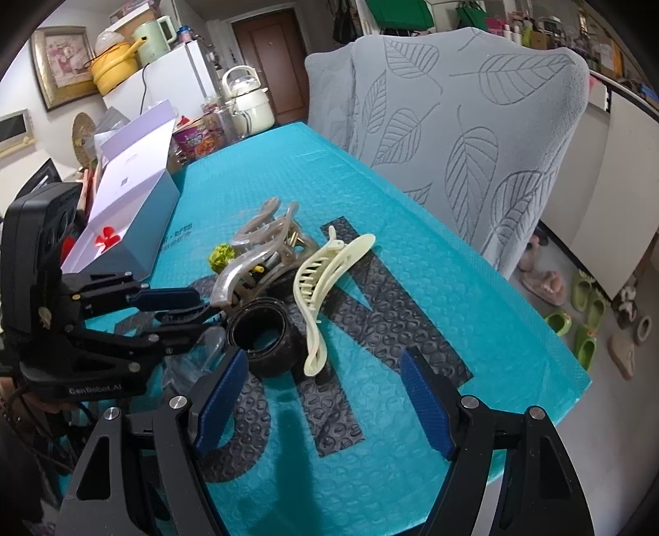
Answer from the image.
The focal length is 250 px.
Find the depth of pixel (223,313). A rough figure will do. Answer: 16 cm
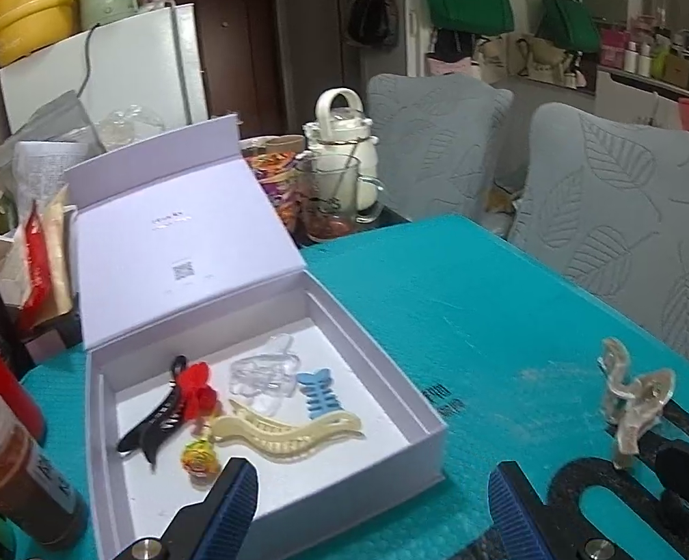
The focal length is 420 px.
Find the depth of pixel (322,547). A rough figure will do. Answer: 22 cm
